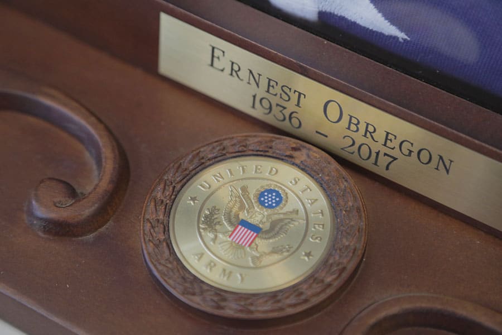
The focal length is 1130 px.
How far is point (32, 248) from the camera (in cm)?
28.6
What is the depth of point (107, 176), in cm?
29.1
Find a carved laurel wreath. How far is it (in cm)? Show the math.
Location: (260, 301)
Edge pixels: (143, 238), (365, 223)
Apparent size = √((365 - 143)² + (238 - 223)²) = 223 px
True size ≈ 5.5 cm
Distance = focal length · true size / apparent size = 1130 · 5.5 / 223 = 27.9 cm
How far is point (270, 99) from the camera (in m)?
0.30
